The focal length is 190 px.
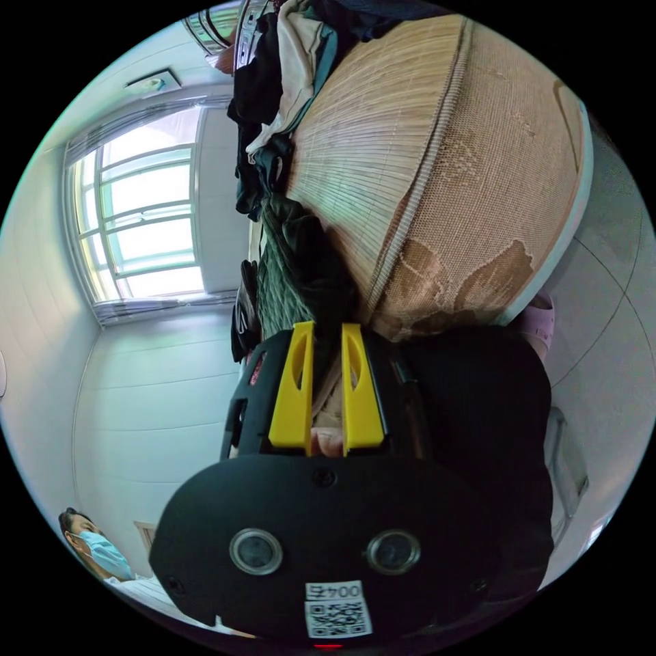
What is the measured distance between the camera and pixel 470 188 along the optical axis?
0.297ft

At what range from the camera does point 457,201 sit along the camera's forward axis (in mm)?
100

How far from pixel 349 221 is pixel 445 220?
10.9 cm

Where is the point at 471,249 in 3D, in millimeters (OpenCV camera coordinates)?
(116, -69, 122)

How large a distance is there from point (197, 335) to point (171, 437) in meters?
1.56

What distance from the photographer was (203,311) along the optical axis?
2.86 meters

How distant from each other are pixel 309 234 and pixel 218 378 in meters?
2.62

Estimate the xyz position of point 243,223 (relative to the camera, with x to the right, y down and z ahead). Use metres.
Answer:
(-1.171, -1.505, 2.206)

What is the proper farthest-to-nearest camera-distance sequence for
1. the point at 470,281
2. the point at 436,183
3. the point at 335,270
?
the point at 335,270, the point at 470,281, the point at 436,183

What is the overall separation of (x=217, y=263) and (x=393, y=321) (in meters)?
3.05

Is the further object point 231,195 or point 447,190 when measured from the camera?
point 231,195

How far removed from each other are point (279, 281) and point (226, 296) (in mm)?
3036

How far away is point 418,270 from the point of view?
14.9 centimetres

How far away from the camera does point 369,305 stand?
18.8 centimetres

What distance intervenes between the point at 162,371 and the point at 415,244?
311.5 centimetres

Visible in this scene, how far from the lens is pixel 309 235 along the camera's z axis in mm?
232

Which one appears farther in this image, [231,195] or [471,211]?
[231,195]

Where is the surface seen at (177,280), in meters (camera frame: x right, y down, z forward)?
(-2.419, -0.855, 2.405)

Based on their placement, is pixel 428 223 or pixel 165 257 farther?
pixel 165 257

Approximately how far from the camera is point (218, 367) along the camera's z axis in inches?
94.11

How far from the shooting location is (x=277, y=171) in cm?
40.5

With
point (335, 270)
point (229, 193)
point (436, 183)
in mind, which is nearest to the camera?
point (436, 183)

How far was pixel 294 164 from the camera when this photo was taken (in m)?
0.36
